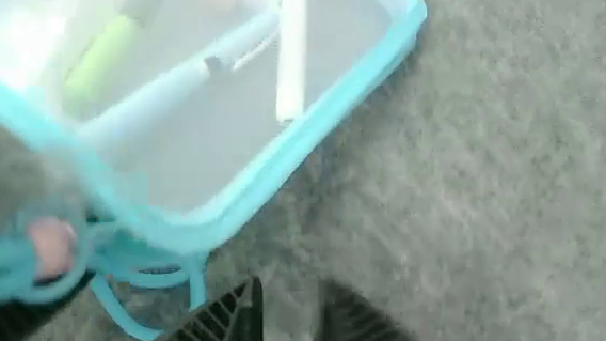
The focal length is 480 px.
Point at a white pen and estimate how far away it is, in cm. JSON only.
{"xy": [292, 45], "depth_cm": 24.3}
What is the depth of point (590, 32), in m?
0.286
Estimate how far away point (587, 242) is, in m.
0.248
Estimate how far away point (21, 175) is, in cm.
12.5
